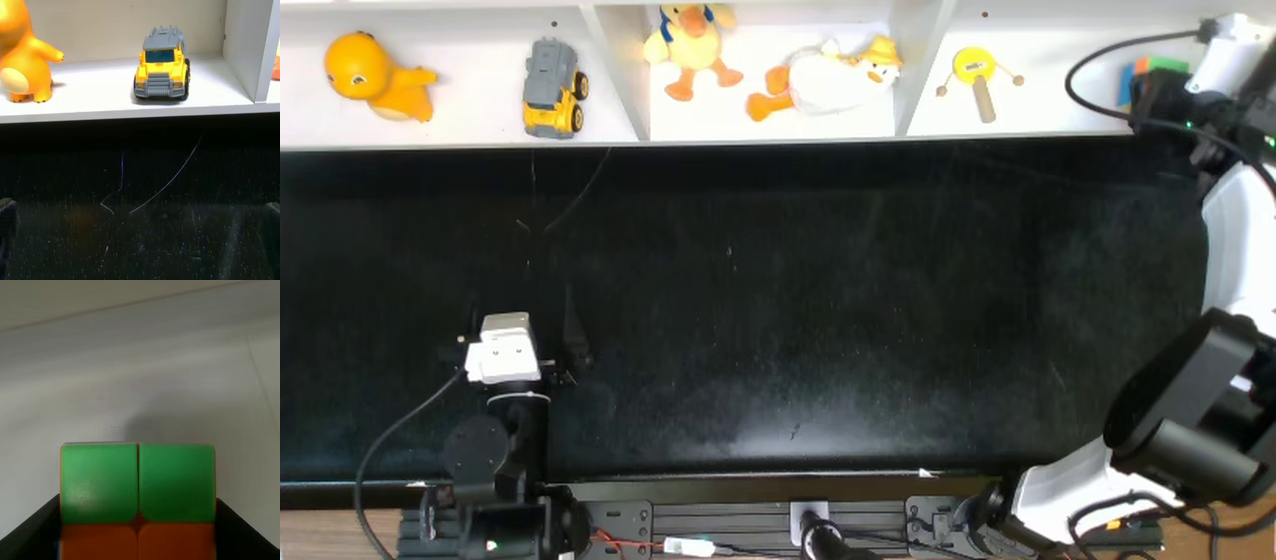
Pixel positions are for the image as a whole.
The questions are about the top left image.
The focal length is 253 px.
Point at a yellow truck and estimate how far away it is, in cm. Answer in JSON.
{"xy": [162, 64], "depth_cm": 29.3}
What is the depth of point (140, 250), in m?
0.251
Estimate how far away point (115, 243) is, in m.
0.261
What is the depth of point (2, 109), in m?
0.341
